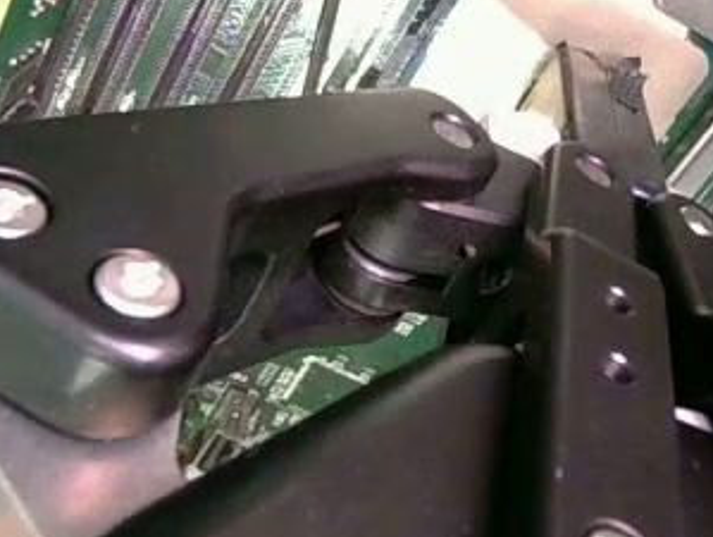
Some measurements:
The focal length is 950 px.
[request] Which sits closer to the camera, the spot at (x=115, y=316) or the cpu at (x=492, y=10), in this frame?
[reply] the spot at (x=115, y=316)
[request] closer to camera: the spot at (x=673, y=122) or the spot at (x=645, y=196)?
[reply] the spot at (x=645, y=196)
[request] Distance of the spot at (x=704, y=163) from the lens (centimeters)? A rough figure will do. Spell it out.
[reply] seventeen centimetres
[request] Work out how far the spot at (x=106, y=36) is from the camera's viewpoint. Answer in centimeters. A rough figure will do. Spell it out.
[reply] seventeen centimetres
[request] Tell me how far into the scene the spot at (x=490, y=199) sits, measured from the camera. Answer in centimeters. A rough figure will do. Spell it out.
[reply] eleven centimetres
